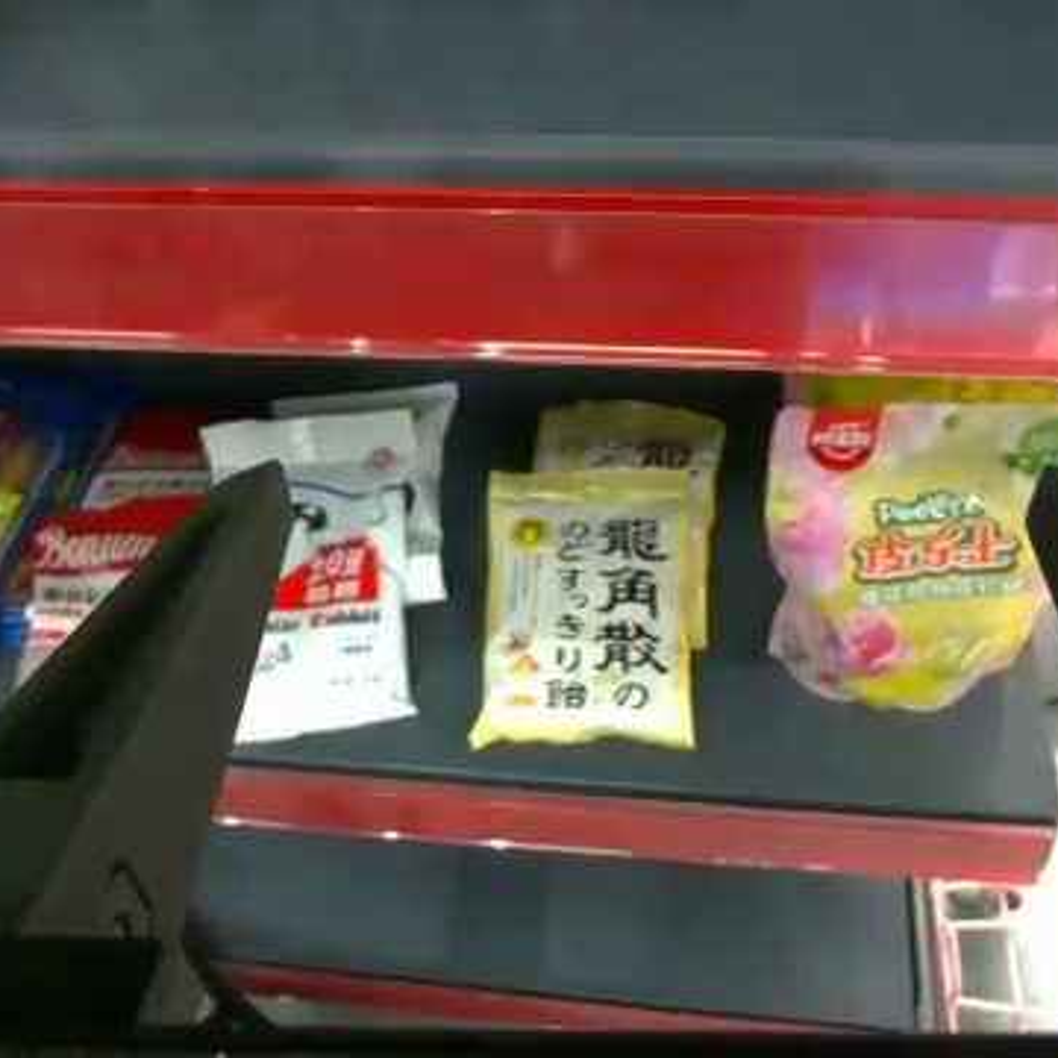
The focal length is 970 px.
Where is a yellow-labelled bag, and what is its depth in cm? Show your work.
Position in the image: (592, 612)
Edge pixels: (583, 474), (583, 742)
Apparent span = 742 - 474 = 268 px
Physical span ≈ 17.3 cm
Depth = focal length * physical span / apparent span = 970 * 17.3 / 268 = 62.6 cm
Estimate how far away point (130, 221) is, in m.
0.224
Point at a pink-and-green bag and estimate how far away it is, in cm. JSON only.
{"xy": [912, 559], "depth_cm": 49.6}
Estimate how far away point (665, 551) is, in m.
0.607
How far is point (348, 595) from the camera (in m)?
0.604
